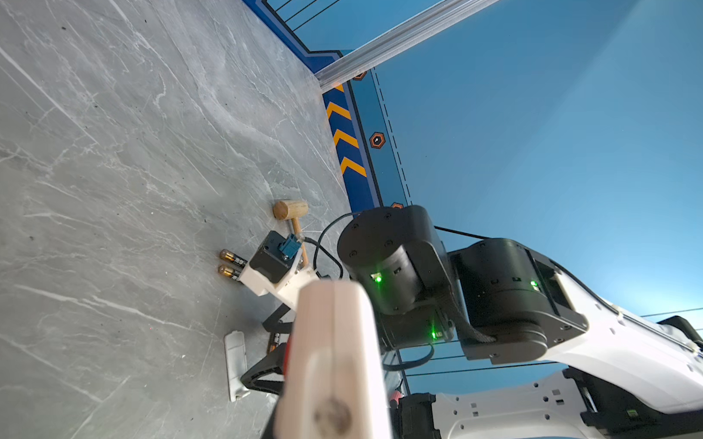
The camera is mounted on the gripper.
Question: So how far away from us is the wooden mallet at (291, 211) in this picture?
A. 435 mm
B. 235 mm
C. 127 mm
Answer: A.

Question: What's the depth to the spot at pixel (194, 399)?
A. 129 mm
B. 69 mm
C. 240 mm
D. 37 mm
Answer: C.

Question: Please report the distance between the lens and the spot at pixel (396, 138).
A. 2845 mm
B. 825 mm
C. 444 mm
D. 1532 mm
Answer: B.

Question: Please compute the straight-line distance between the wooden mallet at (291, 211) and the spot at pixel (387, 137).
A. 176 mm
B. 292 mm
C. 105 mm
D. 486 mm
Answer: D.

Question: Looking at this photo, what's the depth of the spot at pixel (65, 200)?
A. 190 mm
B. 280 mm
C. 413 mm
D. 610 mm
Answer: A.

Question: How far do you reckon the spot at pixel (665, 108) is from the spot at pixel (194, 399)?
A. 1871 mm
B. 941 mm
C. 1327 mm
D. 667 mm
Answer: B.

Question: depth of the spot at pixel (446, 36)
A. 393 mm
B. 3089 mm
C. 1554 mm
D. 782 mm
Answer: D.

Question: Measure the spot at pixel (446, 36) to the spot at pixel (396, 138), straight line.
A. 127 mm
B. 263 mm
Answer: B.

